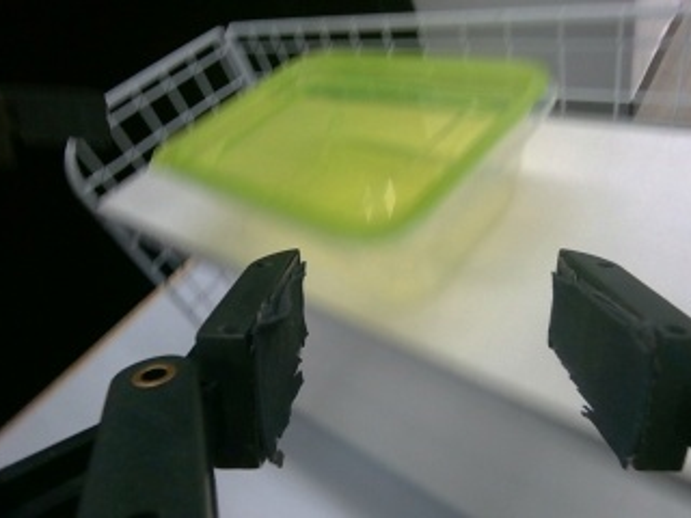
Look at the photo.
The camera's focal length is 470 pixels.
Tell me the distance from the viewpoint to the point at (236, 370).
7 centimeters
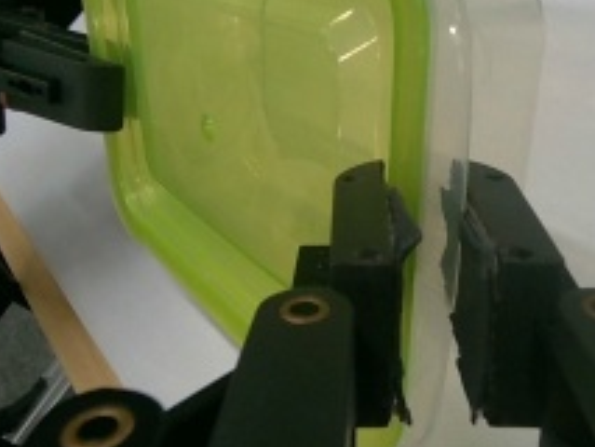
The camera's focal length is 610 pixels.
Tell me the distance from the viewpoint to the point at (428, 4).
8 centimeters
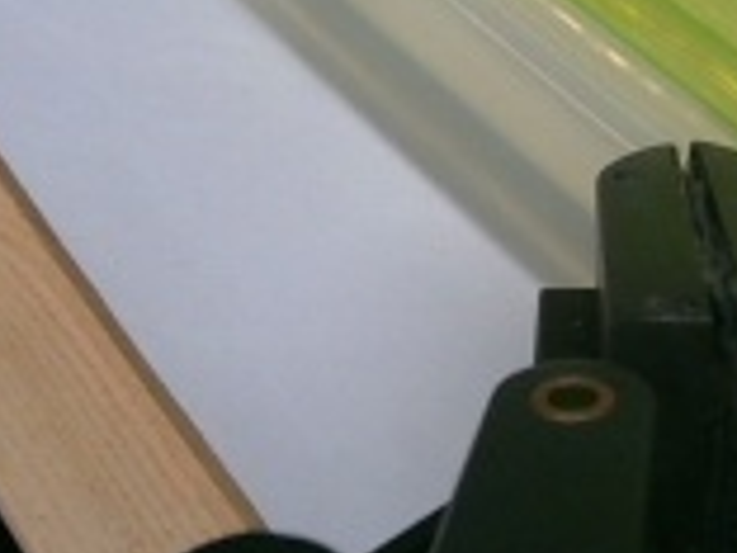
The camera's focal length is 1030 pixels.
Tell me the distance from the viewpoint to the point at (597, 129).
15 centimeters
